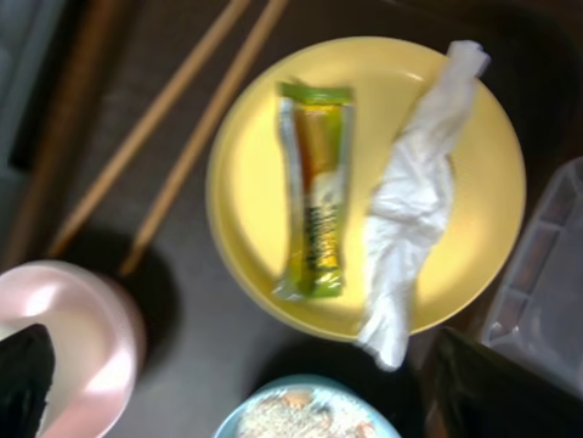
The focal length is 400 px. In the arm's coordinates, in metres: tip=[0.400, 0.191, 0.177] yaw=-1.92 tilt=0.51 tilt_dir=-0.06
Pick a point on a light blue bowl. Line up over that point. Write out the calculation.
Light blue bowl: at (301, 381)
Spot straight below the gripper: (278, 284)
Gap right in the image ≈ 0.015 m
Gap up in the image ≈ -0.062 m
Image right, in the arm's axes = (cos(yaw), sin(yaw)) = (cos(-1.92), sin(-1.92)) = (-0.342, -0.940)
Image up, in the arm's axes = (-sin(yaw), cos(yaw)) = (0.940, -0.342)
Move = gap right × image right + gap up × image up = 0.015 × (-0.342, -0.940) + (-0.062) × (0.940, -0.342) = (-0.063, 0.007) m
Target = tip + move = (0.400, 0.191) + (-0.063, 0.007) = (0.337, 0.198) m
Distance to move = √((-0.063)² + 0.007²) = 0.063 m
Lined up before the move (within 0.02 m)? 0.063 ≥ 0.02, so no
